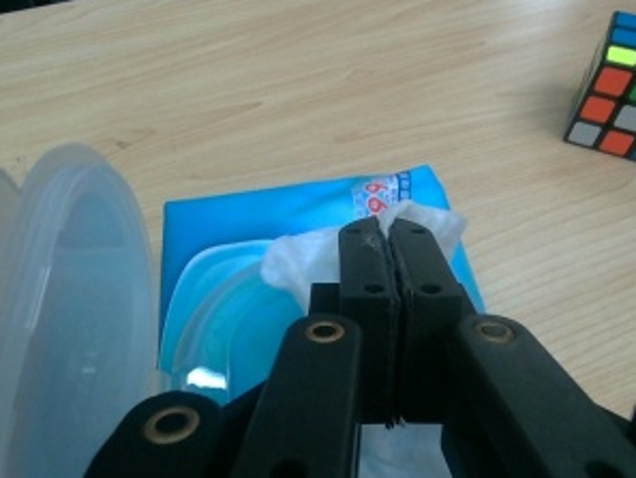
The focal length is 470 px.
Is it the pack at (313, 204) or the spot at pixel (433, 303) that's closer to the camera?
The spot at pixel (433, 303)
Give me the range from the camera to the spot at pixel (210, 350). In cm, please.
13.1 centimetres
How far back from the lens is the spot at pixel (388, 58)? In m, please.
0.341 metres
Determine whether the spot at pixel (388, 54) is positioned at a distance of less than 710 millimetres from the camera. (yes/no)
Yes
